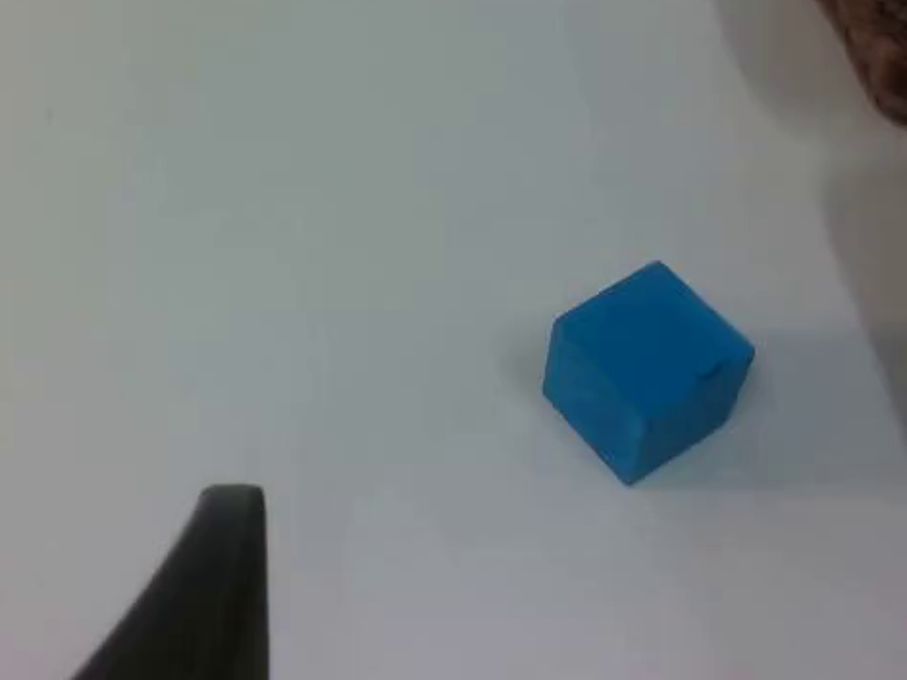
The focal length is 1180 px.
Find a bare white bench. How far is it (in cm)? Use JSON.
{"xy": [156, 141], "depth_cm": 55.4}
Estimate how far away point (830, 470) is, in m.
0.427
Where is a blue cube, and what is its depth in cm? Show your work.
Location: (647, 368)
Opposite edges: (575, 431), (710, 307)
Size in the image = sqrt((710 - 575)^2 + (431 - 307)^2) = 183 px
Physical size: about 6.6 cm
Distance from the camera = focal length * physical size / size in the image = 1180 * 6.6 / 183 = 42.6 cm
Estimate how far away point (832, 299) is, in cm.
47.5
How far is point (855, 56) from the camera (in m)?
0.539
